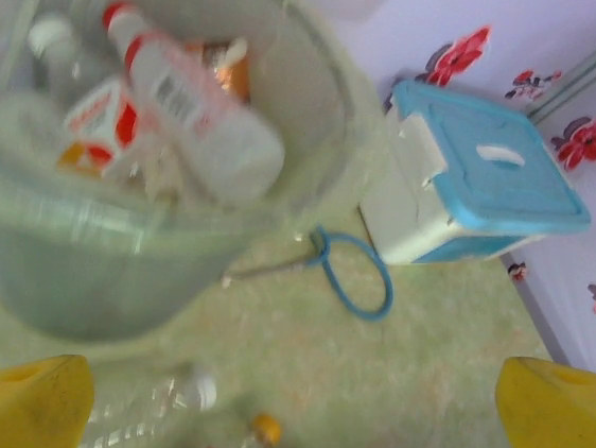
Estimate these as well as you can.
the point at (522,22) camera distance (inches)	23.3
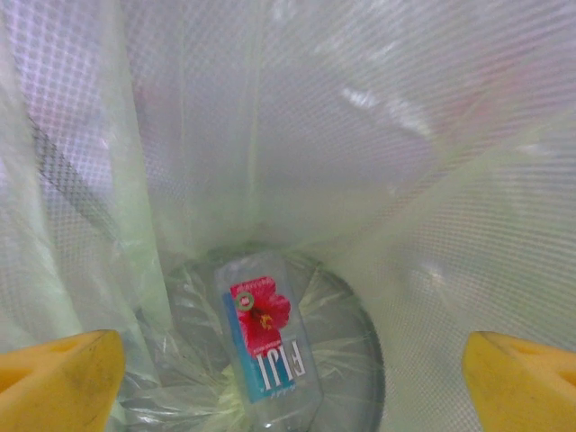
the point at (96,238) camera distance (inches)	6.6
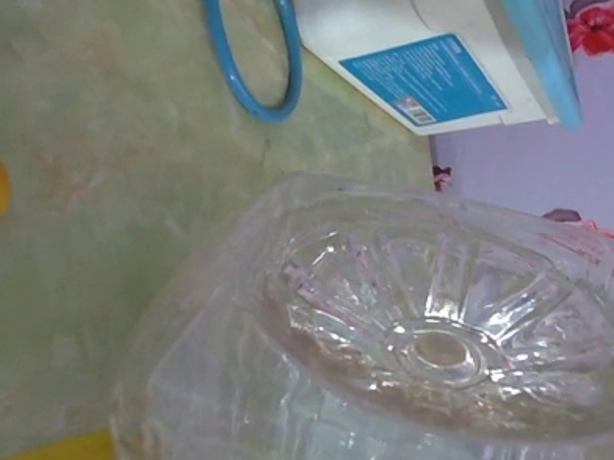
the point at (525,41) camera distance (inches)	16.7
